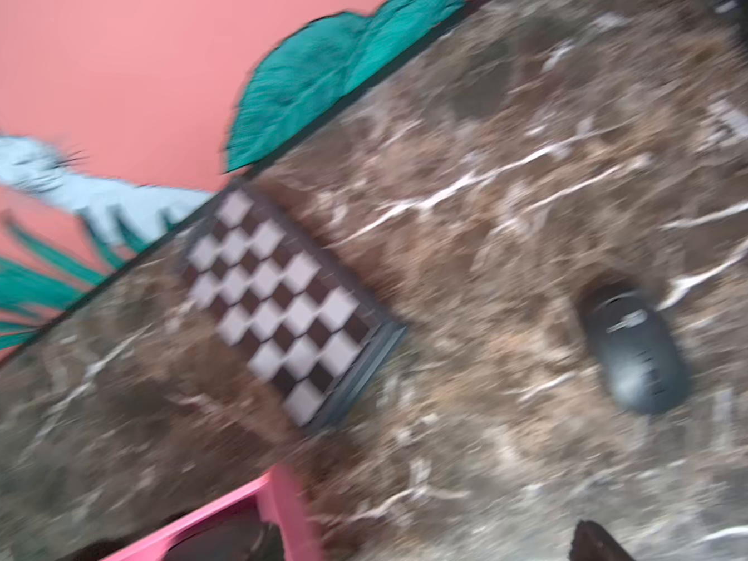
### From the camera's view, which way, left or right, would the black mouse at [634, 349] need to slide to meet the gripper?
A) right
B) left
B)

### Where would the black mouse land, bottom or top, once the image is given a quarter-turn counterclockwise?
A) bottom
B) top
B)

